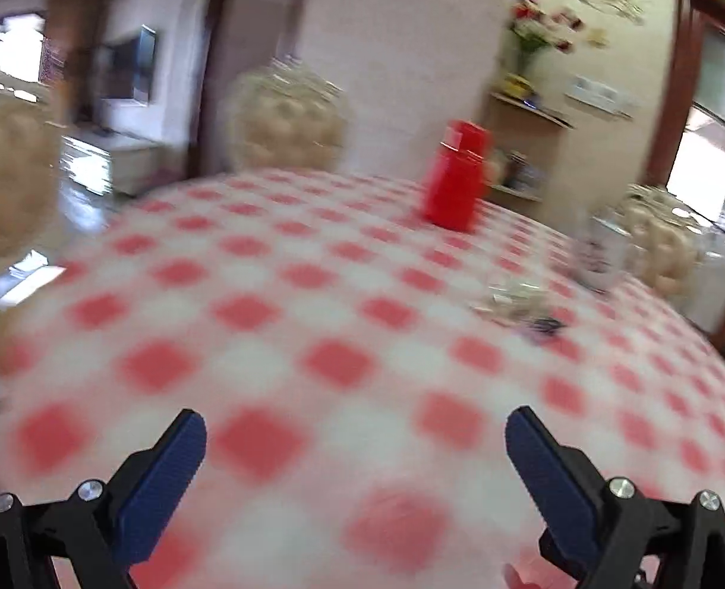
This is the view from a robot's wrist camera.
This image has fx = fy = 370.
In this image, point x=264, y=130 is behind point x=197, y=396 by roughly 95 centimeters.
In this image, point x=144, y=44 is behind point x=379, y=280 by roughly 182 centimeters.
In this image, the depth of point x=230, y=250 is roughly 47 centimeters.
